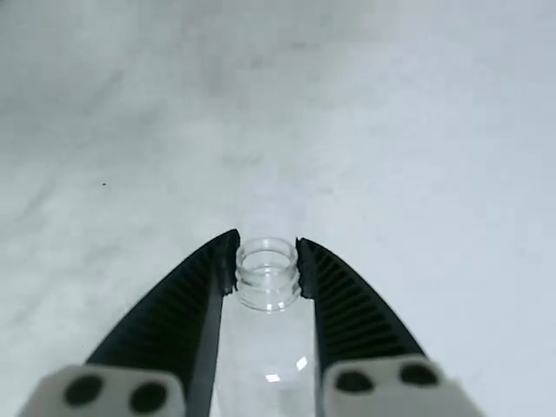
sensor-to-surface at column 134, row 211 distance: 17.4 cm.
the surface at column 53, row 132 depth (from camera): 15.3 cm.
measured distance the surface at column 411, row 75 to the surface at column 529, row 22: 7.1 cm.
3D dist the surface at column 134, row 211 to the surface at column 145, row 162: 2.3 cm.
